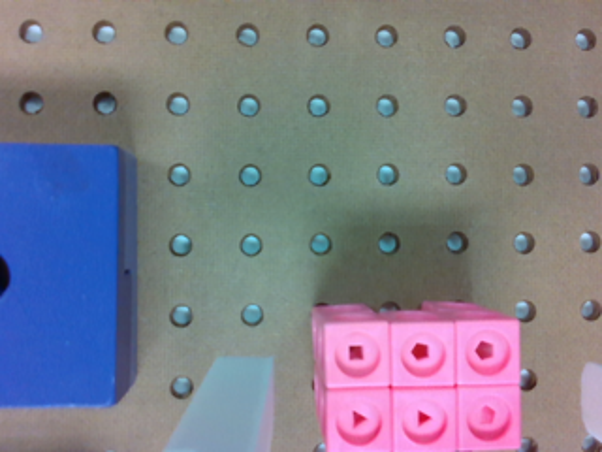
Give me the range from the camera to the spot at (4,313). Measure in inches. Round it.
7in.
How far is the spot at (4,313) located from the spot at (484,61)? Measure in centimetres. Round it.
18cm.
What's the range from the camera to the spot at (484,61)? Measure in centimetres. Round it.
22cm.
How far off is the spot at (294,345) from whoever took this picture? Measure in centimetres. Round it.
21cm.
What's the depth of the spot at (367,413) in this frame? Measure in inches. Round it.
7in.
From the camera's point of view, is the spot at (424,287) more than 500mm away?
No.
